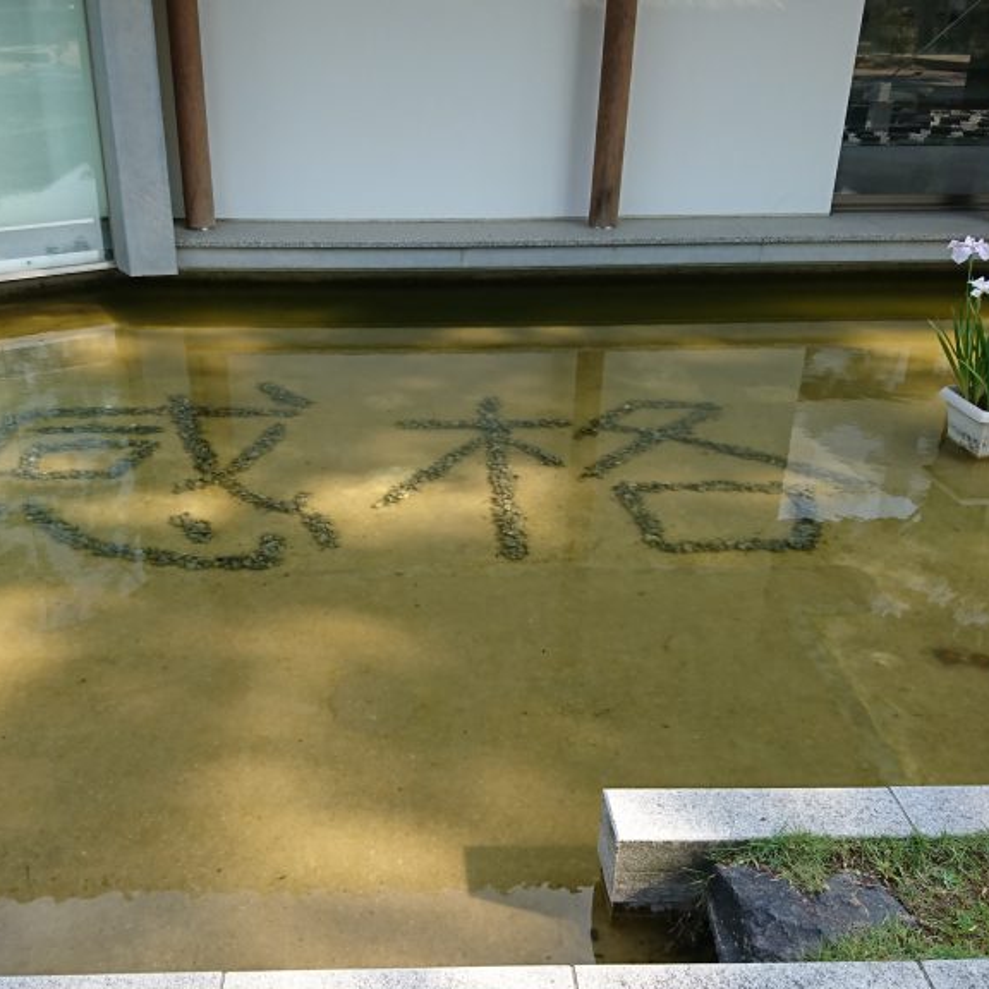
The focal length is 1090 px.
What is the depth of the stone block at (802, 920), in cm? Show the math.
Opposite edges: (705, 913), (908, 913)
Physical span: about 34.6 cm
Span in pixels = 908 - 705 = 203 px
Distance from the camera = focal length * physical span / span in pixels = 1090 * 34.6 / 203 = 185.8 cm
